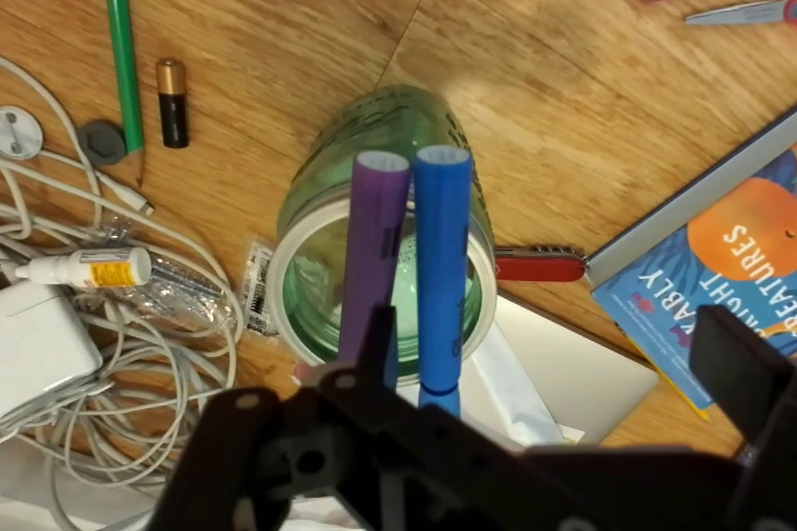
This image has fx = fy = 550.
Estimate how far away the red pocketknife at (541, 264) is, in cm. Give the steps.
Physical size ≈ 2.6 cm
Opposite edges: (541, 244), (541, 281)
Size in pixels = 281 - 244 = 37 px
Depth = focal length × physical size / size in pixels = 550 × 2.6 / 37 = 38.6 cm
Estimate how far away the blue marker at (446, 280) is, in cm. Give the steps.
Physical size ≈ 1.6 cm
Opposite edges: (417, 280), (465, 281)
Size in pixels = √((465 - 417)² + (281 - 280)²) = 48 px
Depth = focal length × physical size / size in pixels = 550 × 1.6 / 48 = 18.3 cm
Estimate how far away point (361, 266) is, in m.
0.177
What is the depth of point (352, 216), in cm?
17.2
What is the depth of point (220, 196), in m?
0.356
